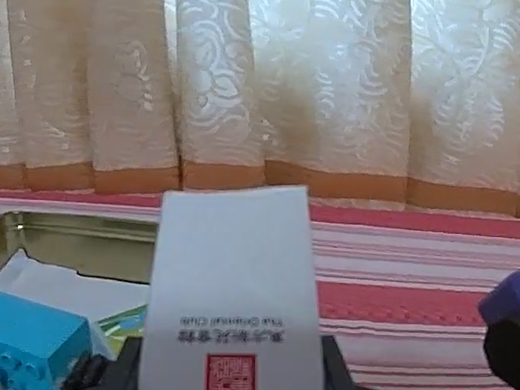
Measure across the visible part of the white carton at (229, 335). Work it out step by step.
Real size ≈ 3.9 cm
Edges: (143, 338), (318, 332)
Size in pixels = √((318 - 143)² + (338 - 332)²) = 175 px
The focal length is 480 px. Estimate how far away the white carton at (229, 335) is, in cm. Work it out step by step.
Distance = focal length × real size / size in pixels = 480 × 3.9 / 175 = 10.7 cm
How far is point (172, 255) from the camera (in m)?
0.120
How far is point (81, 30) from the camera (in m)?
0.441
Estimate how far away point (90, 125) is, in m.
0.480
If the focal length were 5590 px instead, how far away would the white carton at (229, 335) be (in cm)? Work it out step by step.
Distance = focal length × real size / size in pixels = 5590 × 3.9 / 175 = 124.6 cm
